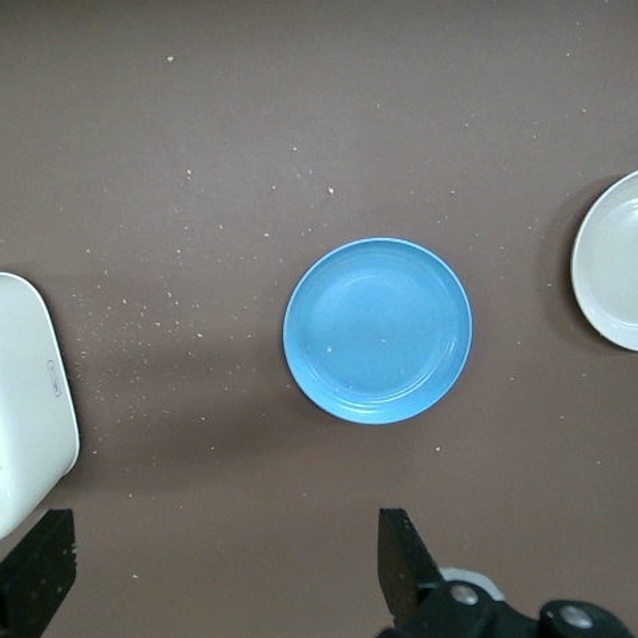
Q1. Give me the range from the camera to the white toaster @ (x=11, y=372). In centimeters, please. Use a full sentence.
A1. The distance from the camera to the white toaster @ (x=11, y=372) is 42.8 cm.

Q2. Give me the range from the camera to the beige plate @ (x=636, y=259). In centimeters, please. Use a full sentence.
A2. The distance from the camera to the beige plate @ (x=636, y=259) is 54.7 cm.

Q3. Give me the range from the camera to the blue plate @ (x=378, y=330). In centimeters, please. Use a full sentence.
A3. The distance from the camera to the blue plate @ (x=378, y=330) is 55.3 cm.

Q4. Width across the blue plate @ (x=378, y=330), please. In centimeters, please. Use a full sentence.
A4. The width across the blue plate @ (x=378, y=330) works out to 19.9 cm.

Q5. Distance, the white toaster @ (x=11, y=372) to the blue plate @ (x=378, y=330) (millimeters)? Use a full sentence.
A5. The real-world distance between the white toaster @ (x=11, y=372) and the blue plate @ (x=378, y=330) is approximately 358 mm.

